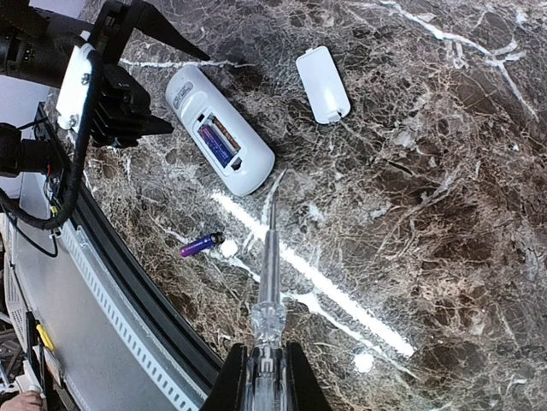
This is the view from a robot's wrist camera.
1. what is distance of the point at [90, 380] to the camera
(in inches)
16.5 inches
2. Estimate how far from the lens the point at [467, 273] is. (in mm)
154 millimeters
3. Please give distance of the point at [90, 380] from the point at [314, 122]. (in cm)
57.7 centimeters
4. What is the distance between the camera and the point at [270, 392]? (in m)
0.064 meters
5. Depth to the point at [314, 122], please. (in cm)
20.5 centimeters
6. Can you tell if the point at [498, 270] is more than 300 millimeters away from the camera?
nope
